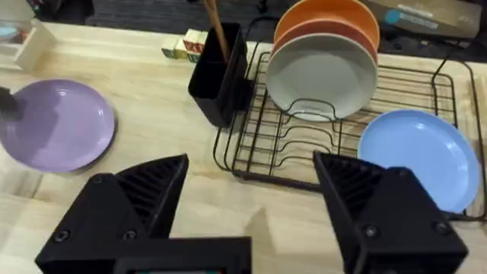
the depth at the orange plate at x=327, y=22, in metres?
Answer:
0.399
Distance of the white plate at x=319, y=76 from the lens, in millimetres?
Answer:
465
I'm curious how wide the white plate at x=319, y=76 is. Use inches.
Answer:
6.8
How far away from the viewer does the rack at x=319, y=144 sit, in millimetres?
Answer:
501
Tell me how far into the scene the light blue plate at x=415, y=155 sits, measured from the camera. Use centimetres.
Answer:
45.5
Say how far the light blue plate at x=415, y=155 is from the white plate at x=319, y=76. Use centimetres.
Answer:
20.2
